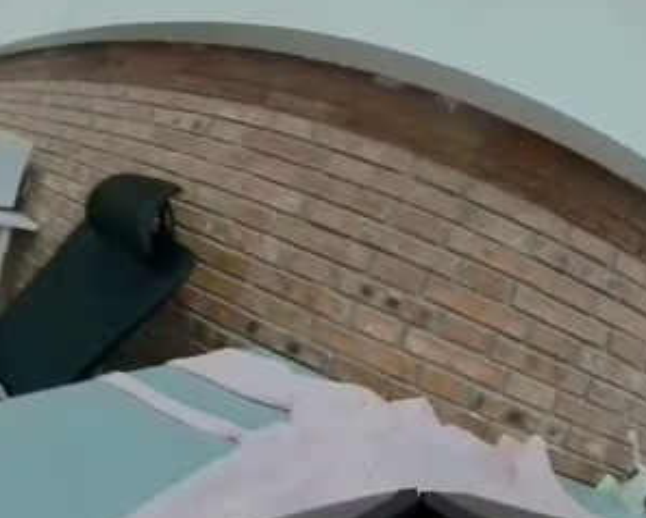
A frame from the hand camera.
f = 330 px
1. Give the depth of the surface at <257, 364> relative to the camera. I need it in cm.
58.5cm
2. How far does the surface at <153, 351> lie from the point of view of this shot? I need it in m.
0.836m
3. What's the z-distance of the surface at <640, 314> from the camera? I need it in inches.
19.4in
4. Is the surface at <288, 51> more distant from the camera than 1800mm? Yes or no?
no
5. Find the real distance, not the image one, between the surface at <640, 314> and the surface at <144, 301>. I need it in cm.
100.8cm
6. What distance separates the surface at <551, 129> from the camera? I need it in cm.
56.0cm
